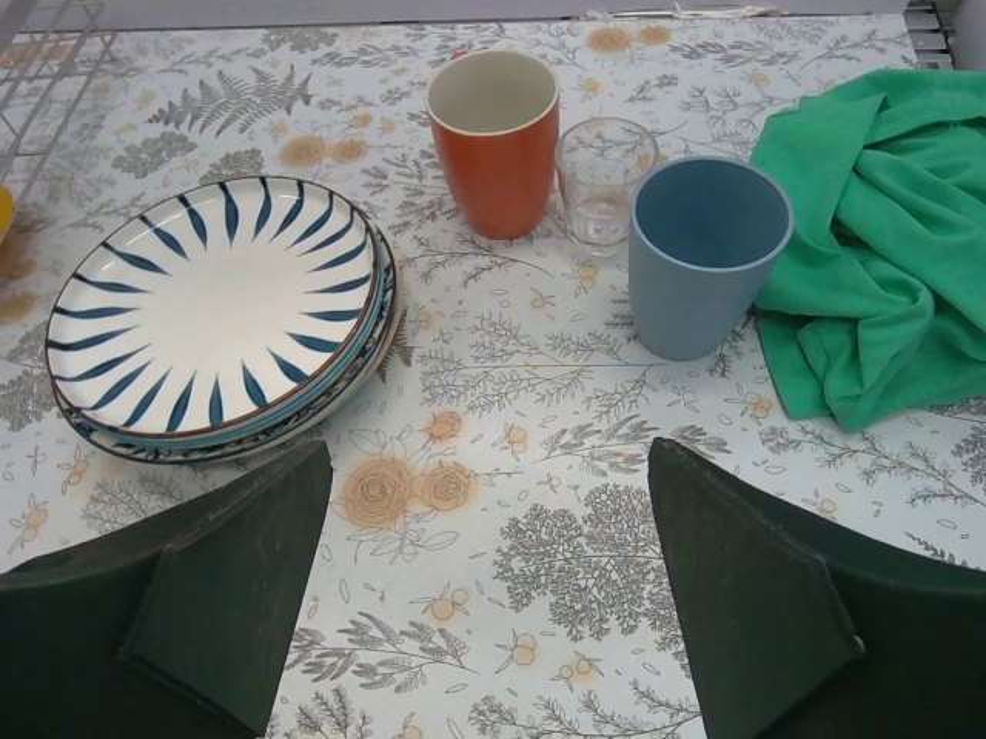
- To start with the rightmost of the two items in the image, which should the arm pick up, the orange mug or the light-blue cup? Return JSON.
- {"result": "the light-blue cup"}
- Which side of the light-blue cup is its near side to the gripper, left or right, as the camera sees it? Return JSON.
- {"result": "left"}
